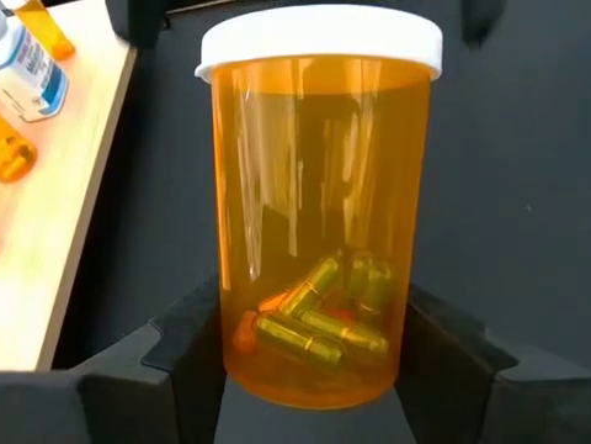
Operator: For this photo, is point x=36, y=147 or point x=429, y=259 closer to the camera?
Robot: Pretty sure it's point x=429, y=259.
Operator: For this photo, is point x=398, y=157 or point x=59, y=109 closer to the camera?
Robot: Pretty sure it's point x=398, y=157.
Operator: For this photo, is point x=78, y=136 or point x=448, y=410 closer to the camera?
Robot: Pretty sure it's point x=448, y=410.
Operator: How far into the scene is point x=238, y=141, counting from the camera?
Robot: Roughly 7.3 cm from the viewpoint.
Operator: How distant is point x=36, y=147 from point x=429, y=259?
Robot: About 30.3 cm.
Operator: Estimate, in the real 3D scene, the distance from point x=59, y=109 to point x=78, y=136.
Robot: I get 4.2 cm.
